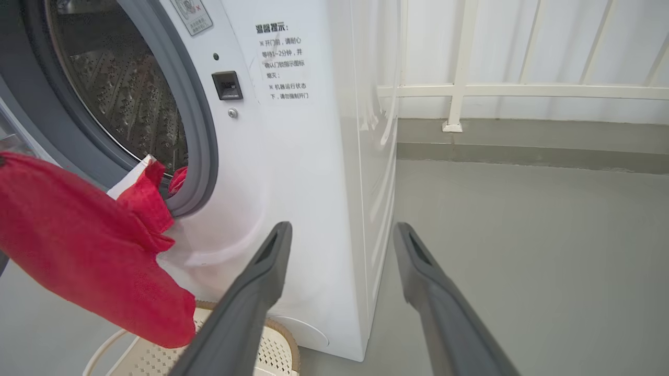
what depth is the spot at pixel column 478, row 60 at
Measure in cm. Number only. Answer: 84.2
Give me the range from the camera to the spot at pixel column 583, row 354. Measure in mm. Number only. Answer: 386
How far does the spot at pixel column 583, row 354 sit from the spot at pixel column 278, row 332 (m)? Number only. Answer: 0.492
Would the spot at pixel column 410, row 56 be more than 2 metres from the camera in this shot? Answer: nope
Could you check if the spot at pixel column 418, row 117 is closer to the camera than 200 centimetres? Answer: yep
